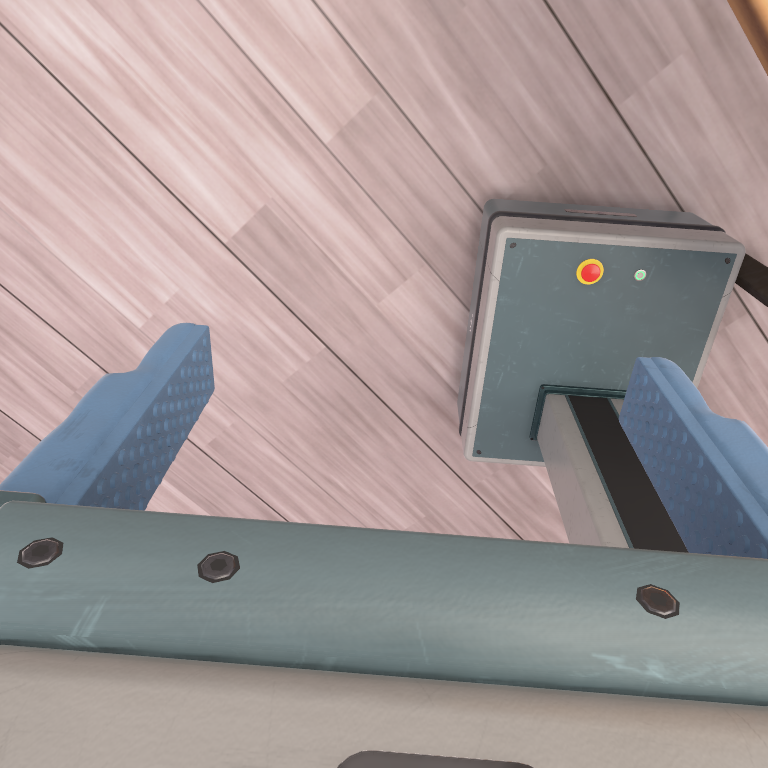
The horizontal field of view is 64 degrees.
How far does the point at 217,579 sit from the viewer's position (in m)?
0.068

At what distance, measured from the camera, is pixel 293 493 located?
171.6cm

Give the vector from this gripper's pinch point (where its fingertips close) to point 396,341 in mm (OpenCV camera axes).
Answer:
(21, -100, 1307)

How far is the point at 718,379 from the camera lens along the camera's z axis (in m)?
1.479

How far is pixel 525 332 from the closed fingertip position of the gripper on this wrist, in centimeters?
103.6

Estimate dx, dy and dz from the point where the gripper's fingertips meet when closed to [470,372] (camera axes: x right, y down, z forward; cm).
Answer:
(17.5, -2.2, 113.2)

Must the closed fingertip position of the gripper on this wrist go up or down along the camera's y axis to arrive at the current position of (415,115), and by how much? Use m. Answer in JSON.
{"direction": "up", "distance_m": 0.537}

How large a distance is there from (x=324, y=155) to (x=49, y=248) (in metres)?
0.676

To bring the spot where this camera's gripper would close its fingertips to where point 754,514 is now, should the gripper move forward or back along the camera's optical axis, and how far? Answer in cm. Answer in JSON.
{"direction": "back", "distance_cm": 5.9}

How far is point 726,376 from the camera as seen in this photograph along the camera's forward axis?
1.474 metres

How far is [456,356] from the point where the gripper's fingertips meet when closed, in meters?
1.331

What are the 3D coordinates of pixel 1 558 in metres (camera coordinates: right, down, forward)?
(-0.044, 0.020, 0.069)

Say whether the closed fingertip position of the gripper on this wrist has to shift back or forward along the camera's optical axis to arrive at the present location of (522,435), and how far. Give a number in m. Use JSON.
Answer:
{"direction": "forward", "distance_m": 1.111}

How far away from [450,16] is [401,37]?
0.319 ft

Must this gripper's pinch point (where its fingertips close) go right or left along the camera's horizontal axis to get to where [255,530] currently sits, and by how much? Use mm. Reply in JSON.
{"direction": "left", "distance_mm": 25}

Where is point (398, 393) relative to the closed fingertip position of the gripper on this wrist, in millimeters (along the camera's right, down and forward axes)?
(27, 27, 1377)

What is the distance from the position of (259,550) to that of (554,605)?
35 millimetres

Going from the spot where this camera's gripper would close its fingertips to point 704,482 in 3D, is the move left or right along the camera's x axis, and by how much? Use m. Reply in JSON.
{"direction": "right", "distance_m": 0.053}

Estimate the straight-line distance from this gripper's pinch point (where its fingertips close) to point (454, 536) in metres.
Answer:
0.089

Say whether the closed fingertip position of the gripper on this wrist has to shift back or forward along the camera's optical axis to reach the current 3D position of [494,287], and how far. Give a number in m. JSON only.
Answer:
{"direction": "forward", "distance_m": 0.958}
